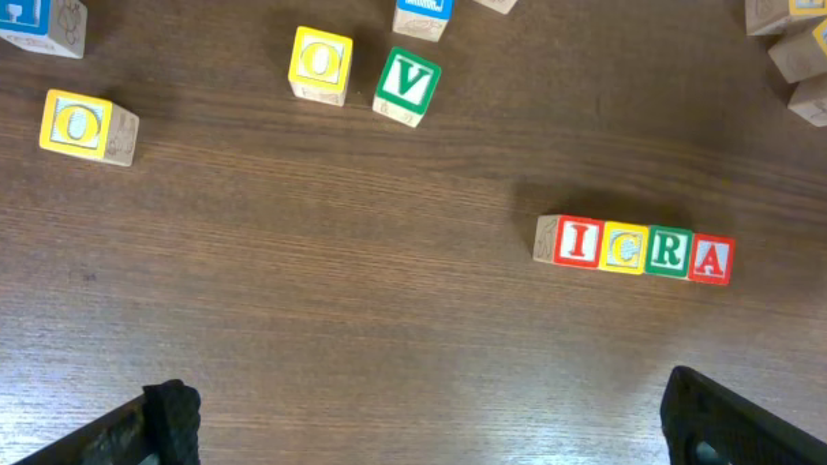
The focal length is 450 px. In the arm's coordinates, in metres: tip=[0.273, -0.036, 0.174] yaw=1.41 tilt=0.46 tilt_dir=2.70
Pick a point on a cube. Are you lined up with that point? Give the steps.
Cube: pixel (86, 128)
Going straight down, the gripper lands at: (374, 296)
Gap right in the picture ~ -0.148 m
Gap up in the picture ~ 0.090 m
Picture right, in the arm's axes = (cos(yaw), sin(yaw)) = (cos(1.41), sin(1.41)) = (0.160, 0.987)
Picture up, in the arm's axes = (-sin(yaw), cos(yaw)) = (-0.987, 0.160)
Move = gap right * picture right + gap up * picture up = -0.148 * (0.160, 0.987) + 0.090 * (-0.987, 0.160) = (-0.113, -0.132) m
Target = tip + move = (0.273, -0.036) + (-0.113, -0.132) = (0.160, -0.168) m
Length of the move = sqrt((-0.113)**2 + (-0.132)**2) = 0.174 m
Lined up (within 0.02 m)? 0.174 >= 0.02, so no
